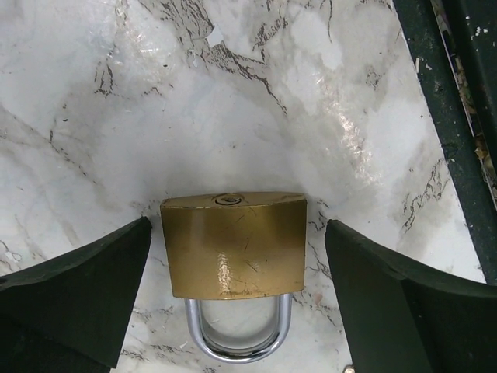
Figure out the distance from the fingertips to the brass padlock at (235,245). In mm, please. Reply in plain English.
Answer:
Straight-line range from the fingertips to the brass padlock at (235,245): 18 millimetres.
